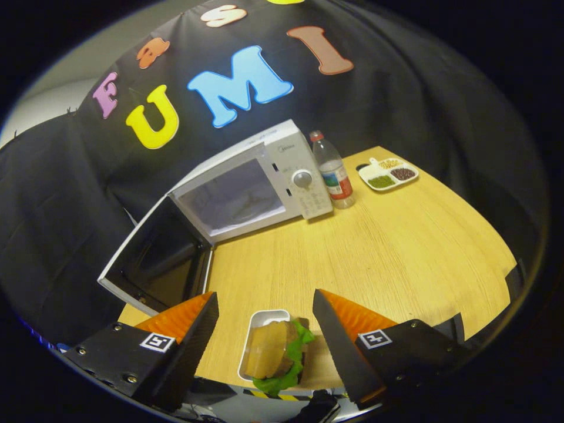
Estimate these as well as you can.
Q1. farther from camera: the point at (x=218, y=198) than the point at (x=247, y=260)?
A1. yes

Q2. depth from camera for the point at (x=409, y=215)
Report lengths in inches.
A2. 13.3 in

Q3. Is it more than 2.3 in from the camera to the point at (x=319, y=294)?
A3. yes

